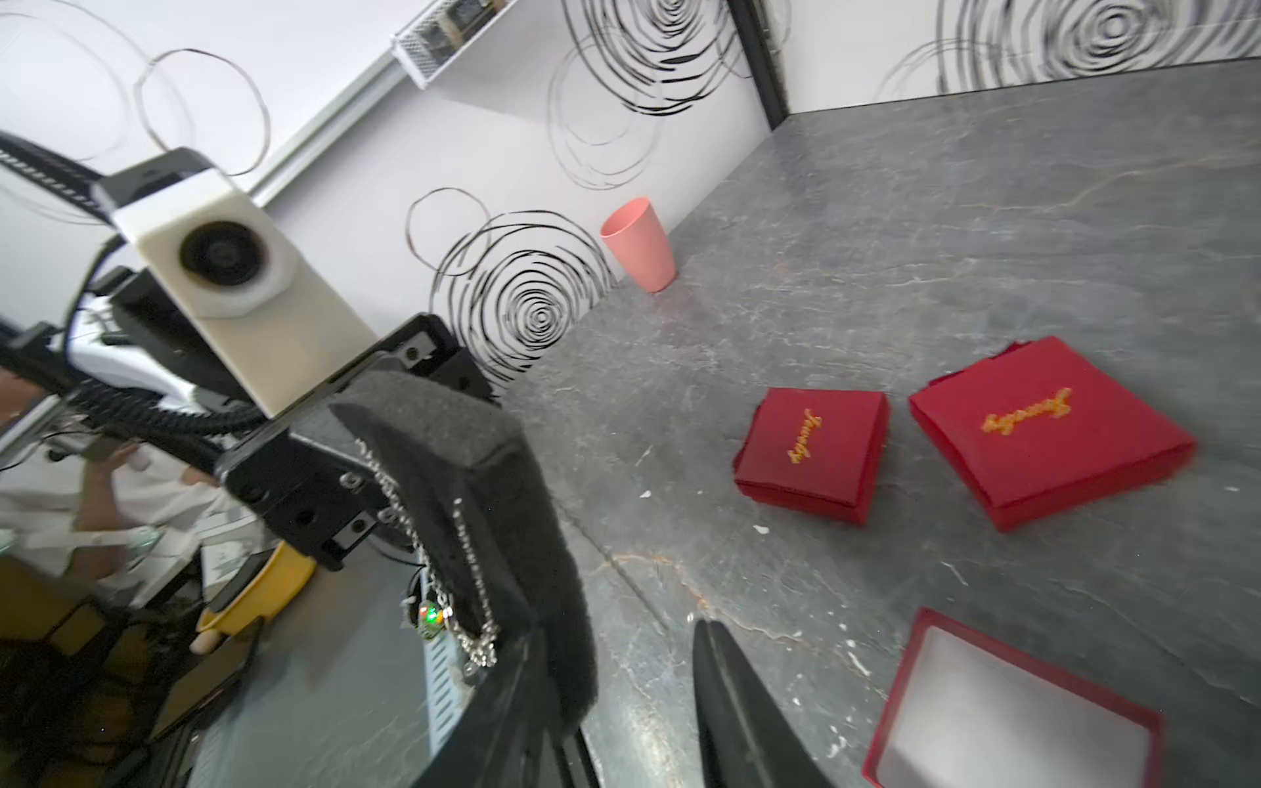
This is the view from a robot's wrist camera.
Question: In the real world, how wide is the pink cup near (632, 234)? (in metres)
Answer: 0.069 m

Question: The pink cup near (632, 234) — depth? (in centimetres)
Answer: 56.1 cm

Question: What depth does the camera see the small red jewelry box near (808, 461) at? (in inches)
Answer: 12.0 in

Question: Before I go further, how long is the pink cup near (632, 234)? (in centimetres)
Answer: 11.9 cm

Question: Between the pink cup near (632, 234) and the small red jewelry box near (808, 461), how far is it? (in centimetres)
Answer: 36.4 cm

